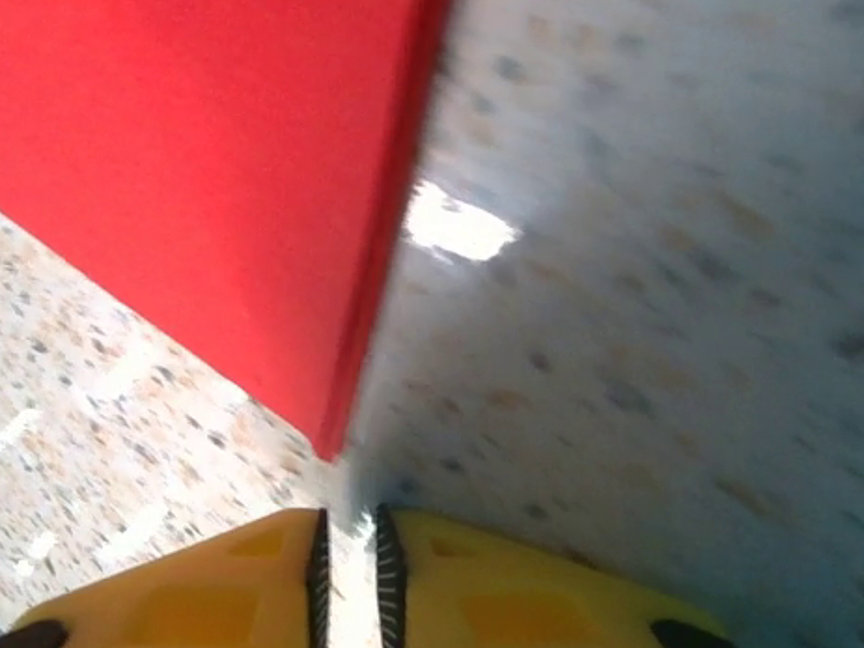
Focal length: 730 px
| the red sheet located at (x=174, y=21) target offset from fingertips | 20 mm to the left, 61 mm up, 16 mm forward |
